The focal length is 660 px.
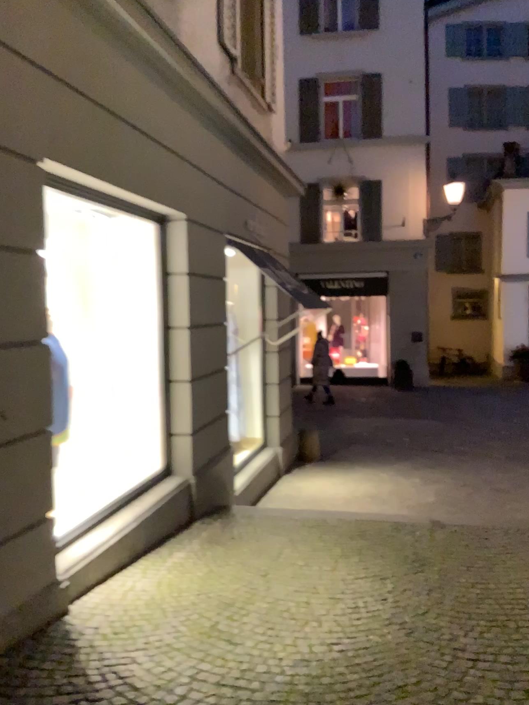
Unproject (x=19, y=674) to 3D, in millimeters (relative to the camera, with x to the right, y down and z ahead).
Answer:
(-910, 1194, 2501)

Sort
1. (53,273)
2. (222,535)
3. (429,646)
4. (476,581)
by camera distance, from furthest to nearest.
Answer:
1. (53,273)
2. (222,535)
3. (476,581)
4. (429,646)

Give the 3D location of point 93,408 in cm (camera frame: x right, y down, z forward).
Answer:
(-127, 42, 492)

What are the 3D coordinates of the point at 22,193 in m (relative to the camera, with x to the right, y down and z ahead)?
(-1.03, -0.68, 2.79)

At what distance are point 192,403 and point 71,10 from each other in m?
2.74

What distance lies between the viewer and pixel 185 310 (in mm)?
4943

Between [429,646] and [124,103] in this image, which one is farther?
[124,103]

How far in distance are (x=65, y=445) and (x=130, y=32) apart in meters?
2.78

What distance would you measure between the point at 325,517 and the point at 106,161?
2.88 m

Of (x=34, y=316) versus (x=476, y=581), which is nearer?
(x=34, y=316)

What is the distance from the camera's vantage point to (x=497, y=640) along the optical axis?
2904 millimetres

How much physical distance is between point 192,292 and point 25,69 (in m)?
2.37

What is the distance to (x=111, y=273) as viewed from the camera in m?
4.95

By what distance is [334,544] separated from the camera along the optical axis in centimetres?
423

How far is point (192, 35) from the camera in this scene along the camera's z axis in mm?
4664

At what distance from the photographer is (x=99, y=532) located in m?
3.56

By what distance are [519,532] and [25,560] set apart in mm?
3161

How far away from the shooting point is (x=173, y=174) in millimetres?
4527

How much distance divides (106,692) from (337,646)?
38.1 inches

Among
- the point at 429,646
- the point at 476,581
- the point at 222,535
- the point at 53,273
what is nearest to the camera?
the point at 429,646

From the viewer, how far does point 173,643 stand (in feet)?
9.20

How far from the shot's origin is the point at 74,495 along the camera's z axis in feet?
15.3
